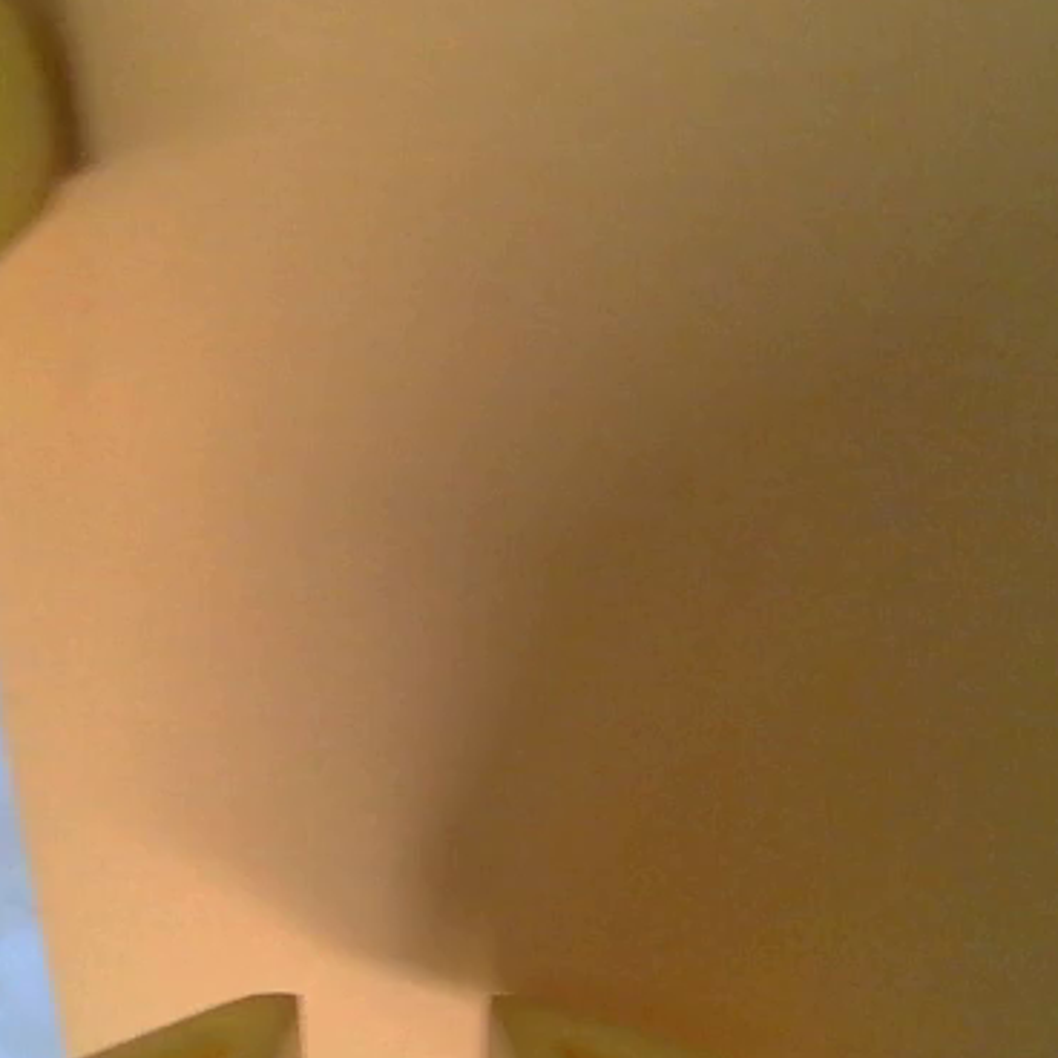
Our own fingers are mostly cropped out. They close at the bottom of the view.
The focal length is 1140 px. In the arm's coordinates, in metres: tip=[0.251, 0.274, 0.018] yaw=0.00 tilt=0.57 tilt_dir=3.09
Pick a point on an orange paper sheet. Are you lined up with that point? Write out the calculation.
Orange paper sheet: at (582, 409)
Spot straight below the gripper: (453, 984)
Gap right in the picture ≈ 0.009 m
Gap up in the picture ≈ 0.053 m
Picture right, in the arm's axes = (cos(yaw), sin(yaw)) = (cos(0.00), sin(0.00)) = (1.000, 0.000)
Picture up, in the arm's axes = (-sin(yaw), cos(yaw)) = (0.000, 1.000)
Move = gap right × picture right + gap up × picture up = 0.009 × (1.000, 0.000) + 0.053 × (0.000, 1.000) = (0.009, 0.053) m
New position = tip + move = (0.251, 0.274) + (0.009, 0.053) = (0.260, 0.327) m
Distance to move = √(0.009² + 0.053²) = 0.054 m
Lined up (within 0.02 m)? 0.054 ≥ 0.02, so no
